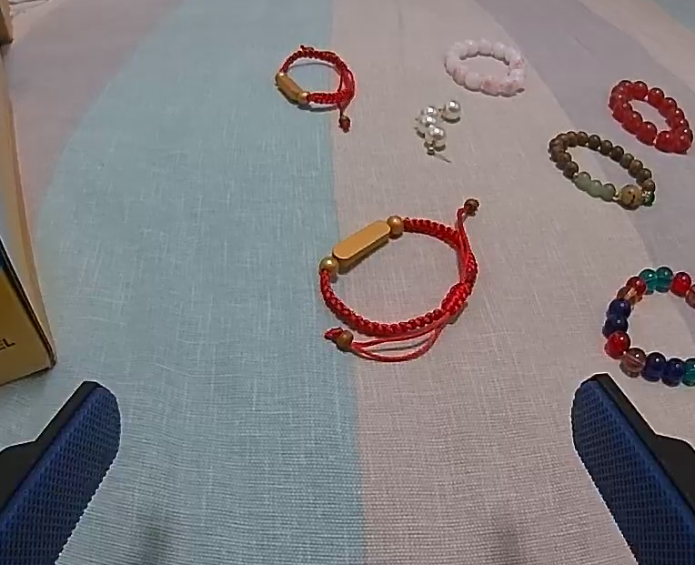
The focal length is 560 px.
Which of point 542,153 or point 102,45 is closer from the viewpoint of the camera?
point 542,153

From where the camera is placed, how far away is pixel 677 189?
27.9 cm

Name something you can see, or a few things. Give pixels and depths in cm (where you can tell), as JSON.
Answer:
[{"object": "large red cord bracelet", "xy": [400, 279]}, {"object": "small red cord bracelet", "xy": [316, 79]}, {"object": "striped bedspread", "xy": [205, 202], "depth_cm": 25.1}, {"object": "pink bracelet", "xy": [484, 67]}]

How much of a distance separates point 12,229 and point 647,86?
1.354 feet

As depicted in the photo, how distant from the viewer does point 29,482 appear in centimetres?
7.4

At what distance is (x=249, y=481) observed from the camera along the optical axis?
16.6 cm

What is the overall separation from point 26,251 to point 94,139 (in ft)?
0.34

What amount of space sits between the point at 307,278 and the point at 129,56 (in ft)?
0.87

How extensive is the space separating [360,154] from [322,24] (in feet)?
0.68

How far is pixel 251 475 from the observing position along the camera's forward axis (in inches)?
6.58

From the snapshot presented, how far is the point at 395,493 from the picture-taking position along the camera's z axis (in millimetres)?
165

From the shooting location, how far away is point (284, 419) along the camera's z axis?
0.18 m

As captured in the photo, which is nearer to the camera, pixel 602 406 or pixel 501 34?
pixel 602 406

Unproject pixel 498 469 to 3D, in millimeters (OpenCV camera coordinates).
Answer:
(49, 61, 170)

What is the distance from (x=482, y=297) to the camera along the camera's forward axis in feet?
0.72

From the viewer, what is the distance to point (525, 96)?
0.34m

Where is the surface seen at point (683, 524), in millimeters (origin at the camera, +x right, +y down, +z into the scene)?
(49, 37, 66)

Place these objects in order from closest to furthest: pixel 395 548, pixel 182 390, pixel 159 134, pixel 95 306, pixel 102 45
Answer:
pixel 395 548 → pixel 182 390 → pixel 95 306 → pixel 159 134 → pixel 102 45
